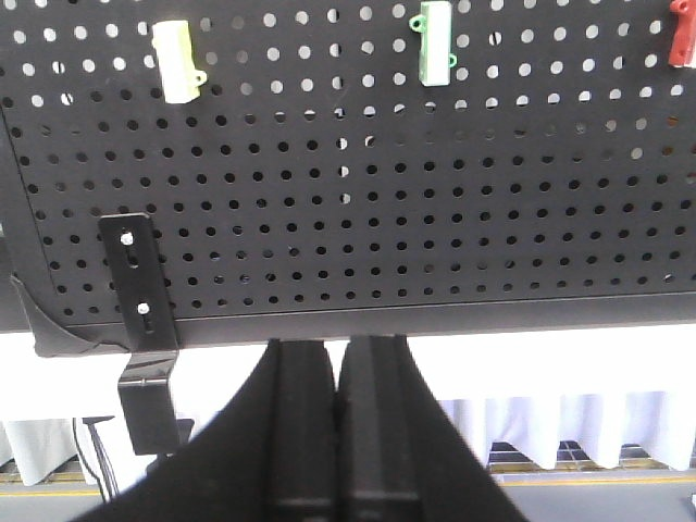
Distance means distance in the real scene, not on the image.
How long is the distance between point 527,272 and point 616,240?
0.171ft

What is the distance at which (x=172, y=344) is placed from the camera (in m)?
0.340

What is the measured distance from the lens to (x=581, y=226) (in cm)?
31.0

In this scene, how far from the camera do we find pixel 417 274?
0.323 m

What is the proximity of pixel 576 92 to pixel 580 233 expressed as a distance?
81 mm

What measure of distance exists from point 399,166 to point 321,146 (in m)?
0.046

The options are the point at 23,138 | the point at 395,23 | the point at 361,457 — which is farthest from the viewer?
the point at 23,138

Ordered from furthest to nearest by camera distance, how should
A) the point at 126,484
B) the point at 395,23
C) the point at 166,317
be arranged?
the point at 126,484
the point at 166,317
the point at 395,23

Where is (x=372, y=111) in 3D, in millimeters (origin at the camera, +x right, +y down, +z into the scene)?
(20, -68, 289)

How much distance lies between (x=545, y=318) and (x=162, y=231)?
9.40 inches

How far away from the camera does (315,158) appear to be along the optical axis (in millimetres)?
295

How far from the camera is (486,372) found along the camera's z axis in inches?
12.87

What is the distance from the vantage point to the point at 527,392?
0.320 meters

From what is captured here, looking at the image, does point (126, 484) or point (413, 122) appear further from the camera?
point (126, 484)

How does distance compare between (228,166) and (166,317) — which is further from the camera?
(166,317)

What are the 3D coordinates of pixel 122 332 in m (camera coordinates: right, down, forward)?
(-0.135, 0.060, 0.341)

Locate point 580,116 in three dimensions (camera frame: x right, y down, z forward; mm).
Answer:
(130, -64, 287)

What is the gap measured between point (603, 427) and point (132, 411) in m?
1.220

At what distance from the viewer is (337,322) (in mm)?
337

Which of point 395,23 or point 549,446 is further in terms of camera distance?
point 549,446

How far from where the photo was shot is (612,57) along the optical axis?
0.276 metres

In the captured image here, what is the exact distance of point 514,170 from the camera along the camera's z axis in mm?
297
